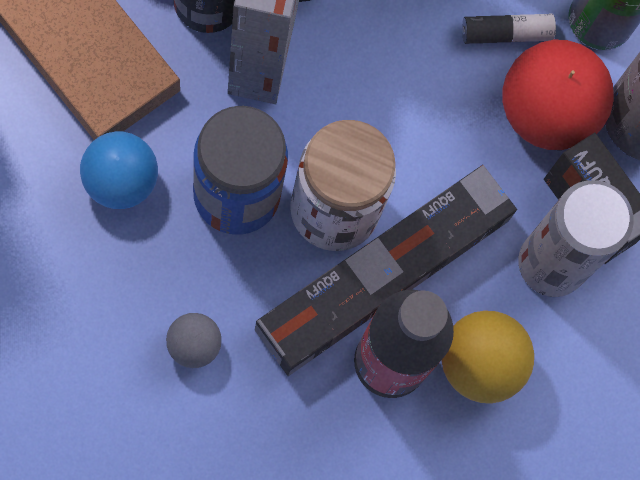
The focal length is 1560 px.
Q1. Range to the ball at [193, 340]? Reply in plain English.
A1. It's 110.0 cm away.

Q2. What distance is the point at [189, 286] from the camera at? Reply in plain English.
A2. The depth is 115.0 cm.

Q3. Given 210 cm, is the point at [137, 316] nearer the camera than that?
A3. yes

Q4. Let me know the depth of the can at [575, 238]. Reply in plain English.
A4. 104.3 cm.

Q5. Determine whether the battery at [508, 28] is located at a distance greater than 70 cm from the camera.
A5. yes

